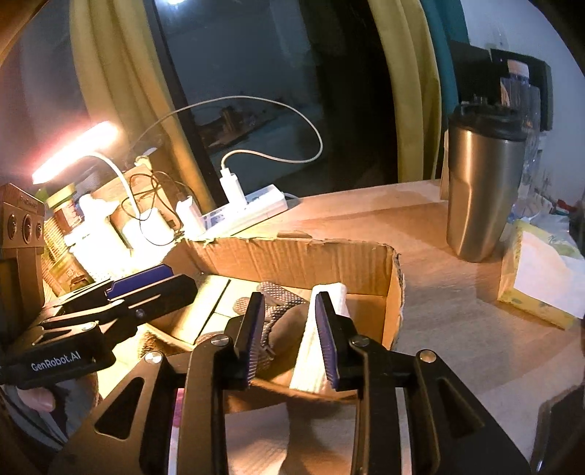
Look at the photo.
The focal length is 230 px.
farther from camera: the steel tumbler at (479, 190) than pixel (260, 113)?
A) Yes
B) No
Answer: B)
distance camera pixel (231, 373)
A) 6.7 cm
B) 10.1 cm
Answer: A)
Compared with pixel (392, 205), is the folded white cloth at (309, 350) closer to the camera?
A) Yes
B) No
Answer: A)
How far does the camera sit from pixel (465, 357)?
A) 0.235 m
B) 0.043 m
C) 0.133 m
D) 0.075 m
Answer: C)
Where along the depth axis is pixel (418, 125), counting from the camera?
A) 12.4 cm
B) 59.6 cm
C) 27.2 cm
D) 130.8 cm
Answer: B)
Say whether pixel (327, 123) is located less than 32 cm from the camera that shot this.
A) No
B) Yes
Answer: A)
